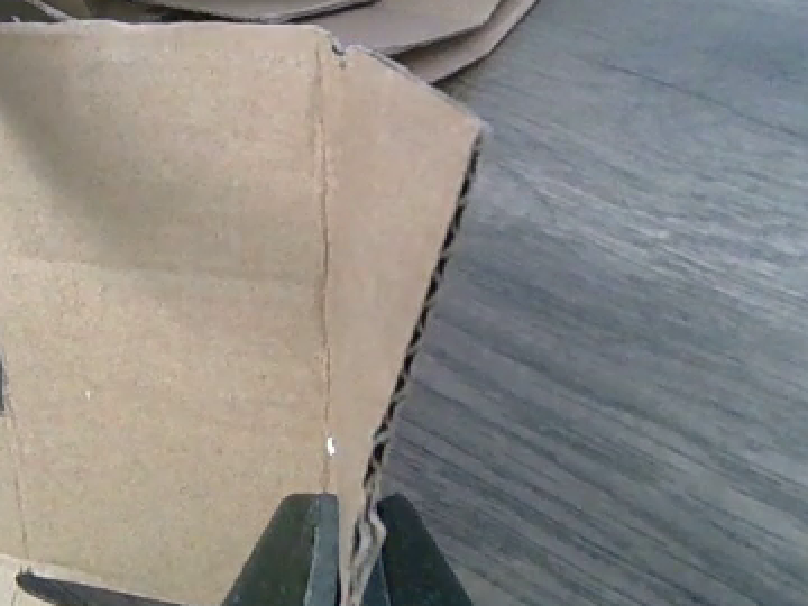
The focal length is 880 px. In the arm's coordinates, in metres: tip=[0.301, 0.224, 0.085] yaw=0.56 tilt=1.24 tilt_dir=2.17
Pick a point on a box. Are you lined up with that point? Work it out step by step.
Box: at (153, 299)
Going straight down, the gripper lands at: (342, 547)
Gap right in the picture ~ -0.027 m
Gap up in the picture ~ 0.037 m
Picture right, in the arm's axes = (cos(yaw), sin(yaw)) = (cos(0.56), sin(0.56)) = (0.847, 0.531)
Picture up, in the arm's axes = (-sin(yaw), cos(yaw)) = (-0.531, 0.847)
Move = gap right * picture right + gap up * picture up = -0.027 * (0.847, 0.531) + 0.037 * (-0.531, 0.847) = (-0.043, 0.017) m
Goal = tip + move = (0.301, 0.224) + (-0.043, 0.017) = (0.258, 0.241) m
Length of the move = sqrt((-0.043)**2 + 0.017**2) = 0.046 m
Lined up (within 0.02 m)? 0.046 >= 0.02, so no
